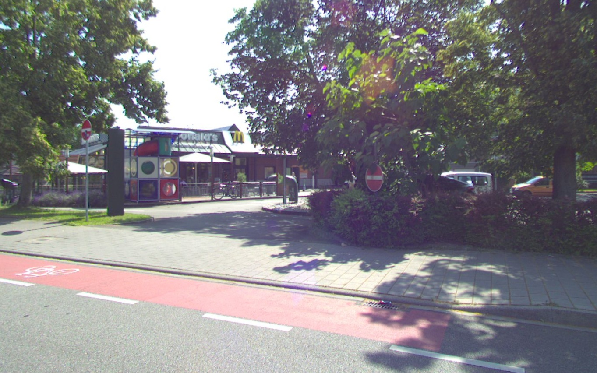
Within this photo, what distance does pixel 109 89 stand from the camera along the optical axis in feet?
53.4

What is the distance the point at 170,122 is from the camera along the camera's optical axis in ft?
57.5

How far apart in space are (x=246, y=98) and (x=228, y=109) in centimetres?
87

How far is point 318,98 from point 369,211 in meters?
11.2

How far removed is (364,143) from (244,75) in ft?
30.4

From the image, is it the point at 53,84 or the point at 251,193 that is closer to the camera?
the point at 53,84

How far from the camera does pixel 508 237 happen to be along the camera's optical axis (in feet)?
24.9

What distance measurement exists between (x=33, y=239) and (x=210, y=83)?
9.48 metres

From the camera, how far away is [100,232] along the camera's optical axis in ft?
36.1

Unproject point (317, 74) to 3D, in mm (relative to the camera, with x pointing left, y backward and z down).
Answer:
(-792, -18094, -4566)

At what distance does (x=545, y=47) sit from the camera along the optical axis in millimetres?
7849

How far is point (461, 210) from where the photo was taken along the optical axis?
8.41m

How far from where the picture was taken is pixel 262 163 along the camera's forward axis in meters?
41.3

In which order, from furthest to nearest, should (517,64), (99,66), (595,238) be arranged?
(99,66) > (517,64) > (595,238)

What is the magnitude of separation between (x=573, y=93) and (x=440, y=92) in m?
3.74

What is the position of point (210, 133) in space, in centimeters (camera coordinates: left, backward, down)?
(772, -3802, -453)

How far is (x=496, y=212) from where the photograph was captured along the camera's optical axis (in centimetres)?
751

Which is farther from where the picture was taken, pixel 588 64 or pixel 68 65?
pixel 68 65

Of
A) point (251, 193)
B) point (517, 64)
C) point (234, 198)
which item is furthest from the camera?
point (251, 193)

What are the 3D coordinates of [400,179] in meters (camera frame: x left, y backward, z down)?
(-2.36, -10.15, -0.17)

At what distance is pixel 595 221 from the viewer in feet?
23.2

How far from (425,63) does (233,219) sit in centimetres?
864

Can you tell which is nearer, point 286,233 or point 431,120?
point 286,233
